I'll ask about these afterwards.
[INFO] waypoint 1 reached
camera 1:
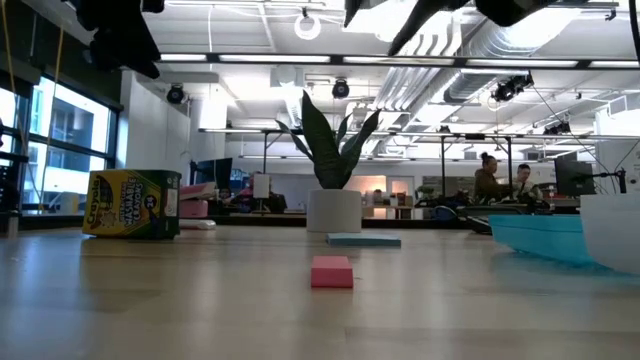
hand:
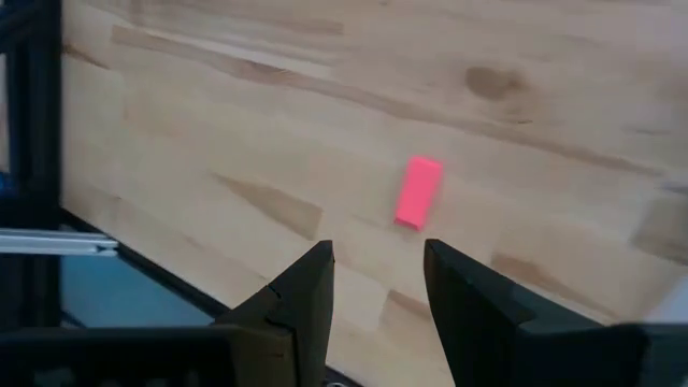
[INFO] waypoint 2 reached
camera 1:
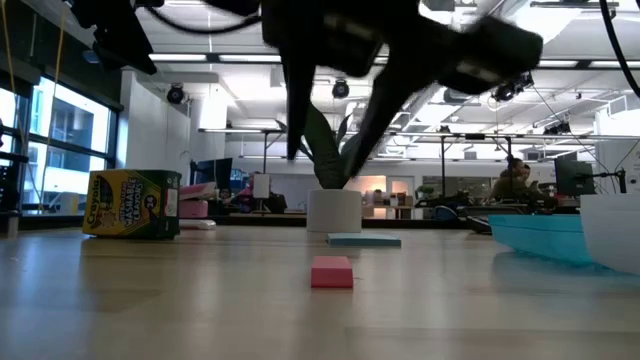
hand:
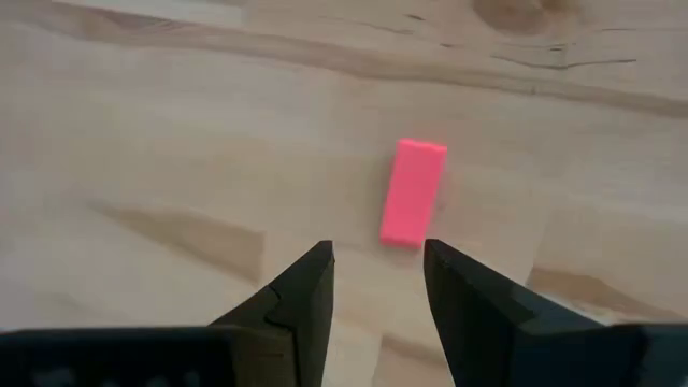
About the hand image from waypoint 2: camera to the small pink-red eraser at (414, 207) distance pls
Around 152 millimetres.
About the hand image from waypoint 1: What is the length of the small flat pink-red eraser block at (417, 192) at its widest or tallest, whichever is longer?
Around 49 millimetres.
